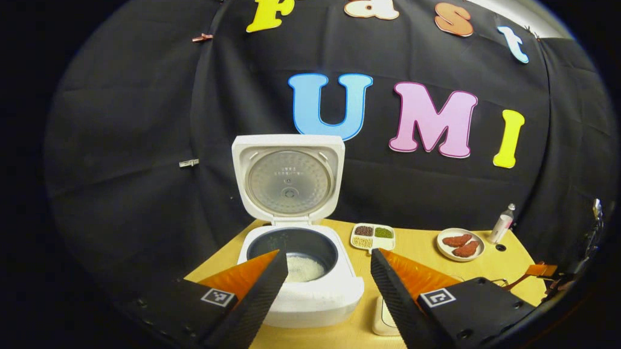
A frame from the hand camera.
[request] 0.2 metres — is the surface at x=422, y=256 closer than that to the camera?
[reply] No.
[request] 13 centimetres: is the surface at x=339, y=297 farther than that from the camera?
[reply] Yes.
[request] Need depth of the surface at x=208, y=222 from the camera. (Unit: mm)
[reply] 910 millimetres.
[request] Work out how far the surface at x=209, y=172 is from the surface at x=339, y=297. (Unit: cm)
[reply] 87.3 centimetres.
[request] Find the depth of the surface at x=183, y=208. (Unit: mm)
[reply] 799 millimetres.
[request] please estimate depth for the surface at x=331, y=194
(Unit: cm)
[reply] 45.1 centimetres.
